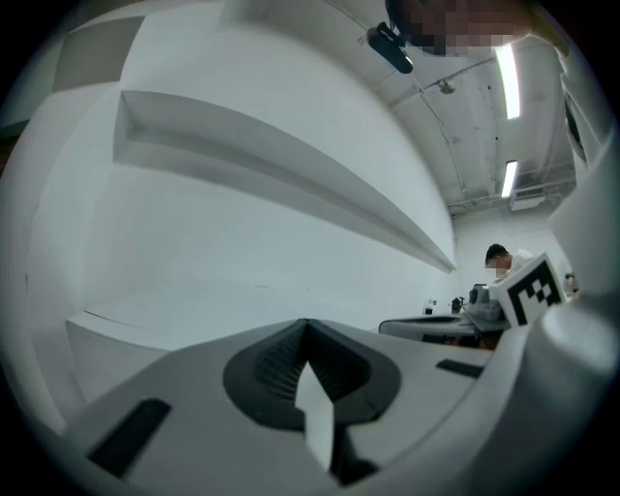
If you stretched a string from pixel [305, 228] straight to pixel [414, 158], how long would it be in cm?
around 142.7cm
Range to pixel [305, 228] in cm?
around 55.8cm
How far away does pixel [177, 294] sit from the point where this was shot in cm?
around 30.3cm
